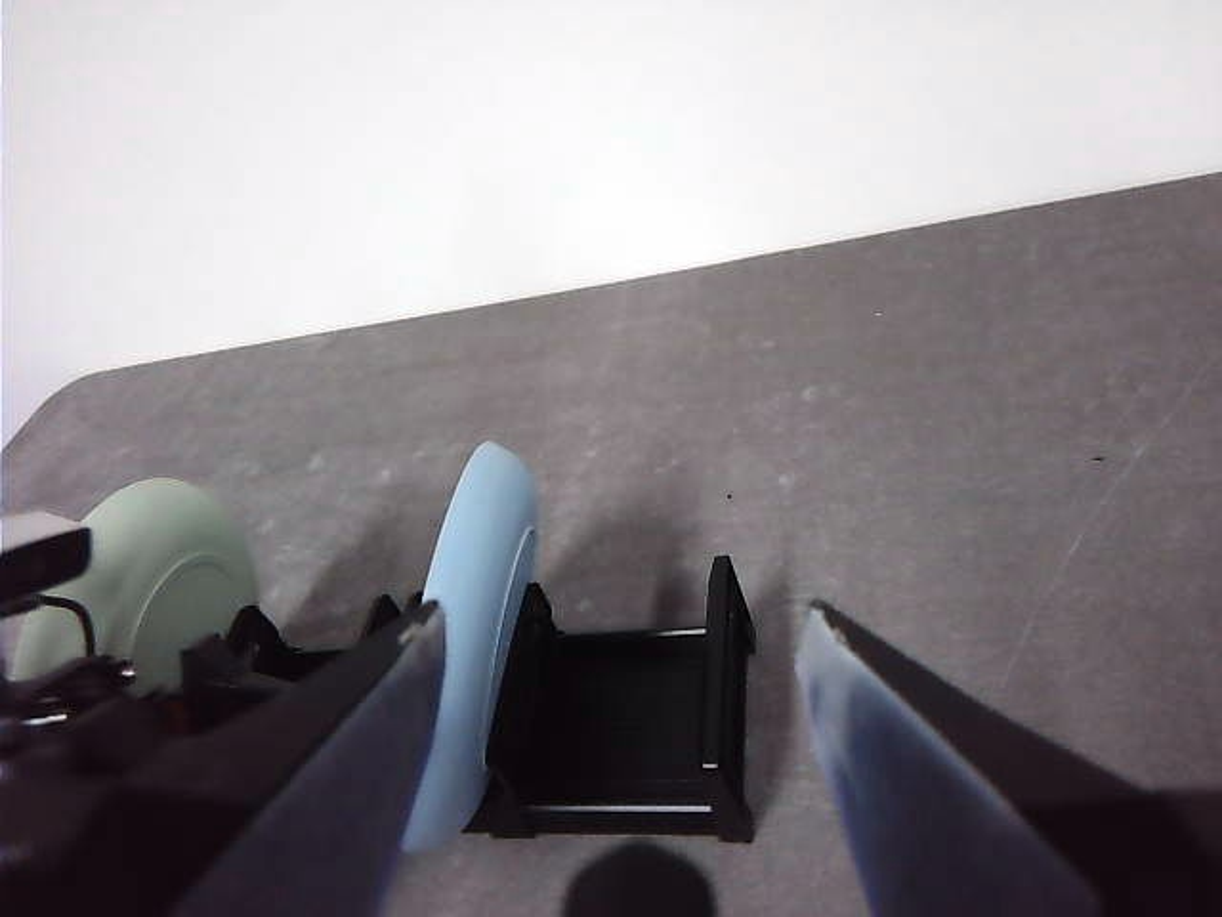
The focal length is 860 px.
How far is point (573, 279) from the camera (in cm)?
82.6
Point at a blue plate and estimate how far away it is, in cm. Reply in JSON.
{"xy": [468, 633], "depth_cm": 34.9}
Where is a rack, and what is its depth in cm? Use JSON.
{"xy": [631, 726], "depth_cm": 48.2}
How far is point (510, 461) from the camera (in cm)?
41.2
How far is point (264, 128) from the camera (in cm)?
75.7
